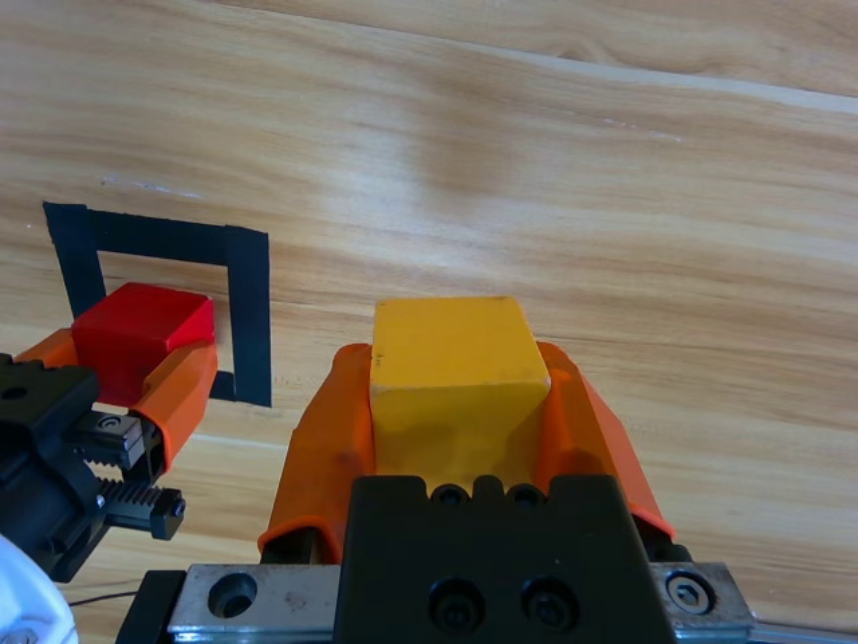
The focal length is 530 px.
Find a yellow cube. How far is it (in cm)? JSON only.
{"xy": [460, 385], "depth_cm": 11.4}
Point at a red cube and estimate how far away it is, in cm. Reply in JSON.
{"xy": [141, 322], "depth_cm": 21.5}
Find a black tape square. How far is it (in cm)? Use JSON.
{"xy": [82, 231], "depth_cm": 24.1}
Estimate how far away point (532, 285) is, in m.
0.247
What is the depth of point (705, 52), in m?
0.194
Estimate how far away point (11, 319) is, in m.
0.268
